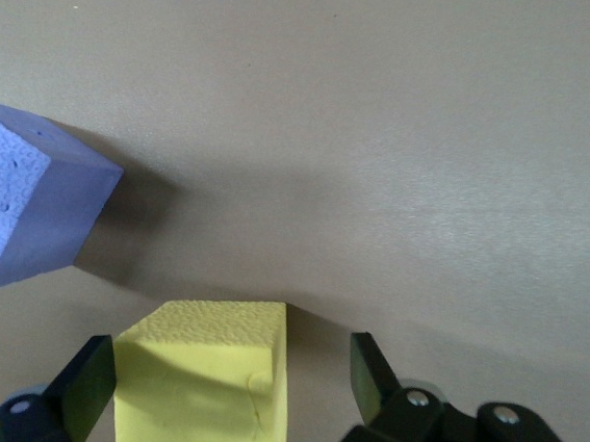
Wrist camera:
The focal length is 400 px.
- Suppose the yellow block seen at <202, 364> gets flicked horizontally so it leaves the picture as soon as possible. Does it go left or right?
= left
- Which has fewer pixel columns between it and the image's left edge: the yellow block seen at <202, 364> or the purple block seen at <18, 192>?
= the purple block
